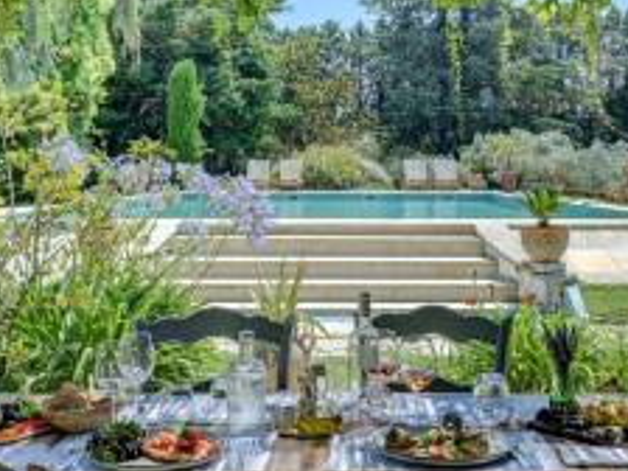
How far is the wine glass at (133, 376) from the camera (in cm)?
267.8
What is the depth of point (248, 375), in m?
2.604
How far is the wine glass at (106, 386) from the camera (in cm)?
267.0
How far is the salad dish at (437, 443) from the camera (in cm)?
234.8
